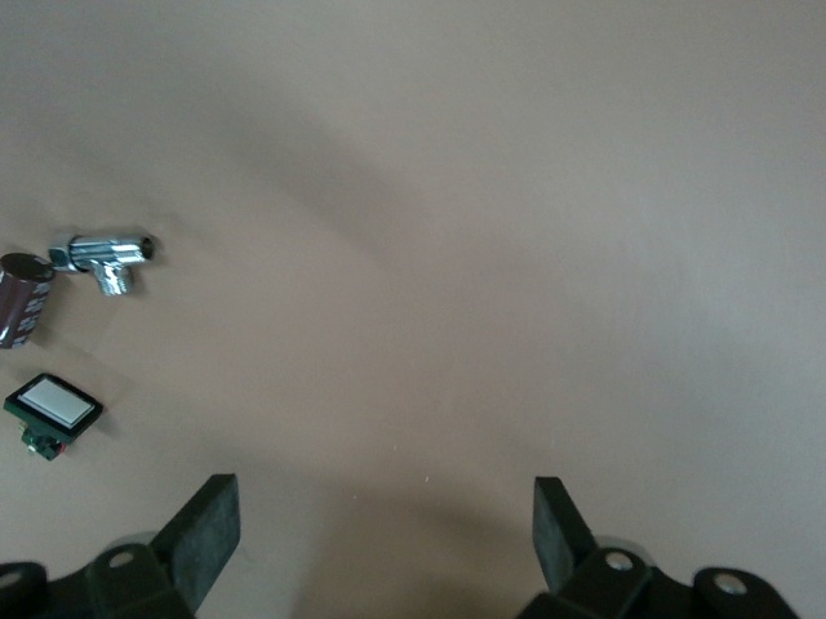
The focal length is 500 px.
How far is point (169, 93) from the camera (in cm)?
29.0
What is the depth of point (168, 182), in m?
0.31
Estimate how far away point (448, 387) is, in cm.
34.6
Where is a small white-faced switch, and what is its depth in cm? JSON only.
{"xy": [52, 412], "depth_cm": 34.8}
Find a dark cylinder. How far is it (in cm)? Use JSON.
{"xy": [23, 299], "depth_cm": 32.1}
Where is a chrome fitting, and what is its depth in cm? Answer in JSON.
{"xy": [110, 252], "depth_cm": 30.8}
